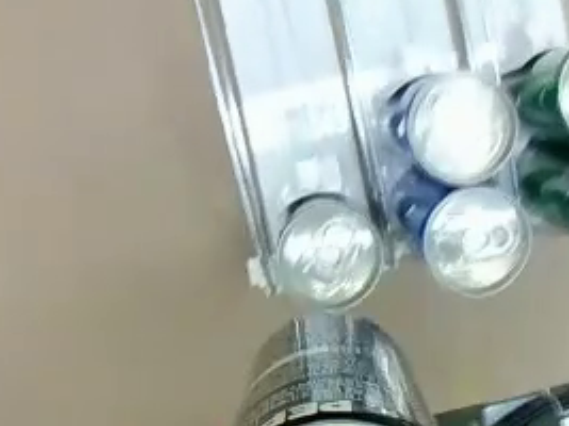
Q: So how far away from us is the point at 71,160 in this picture? Roughly is fine.
A: Looks like 0.49 m.
Q: What's the range from the camera to the point at 553,322? Roughly is fine.
A: The depth is 0.50 m.
Q: depth of the point at 254,314
Roughly is fine.
A: Roughly 0.50 m.
Q: Judge whether the point at 20,107 lies more than 1 m away from the camera.
A: no
Q: I'd like to know the distance between the point at 310,86 and the point at 335,177. Roughly is fine.
A: They're about 0.06 m apart.
Q: Can you tell how far the point at 335,177 is from the camera? Roughly is fine.
A: Estimated at 0.48 m.
Q: What's the range from the camera to the point at 395,277? Roughly is fine.
A: It's about 0.50 m away.
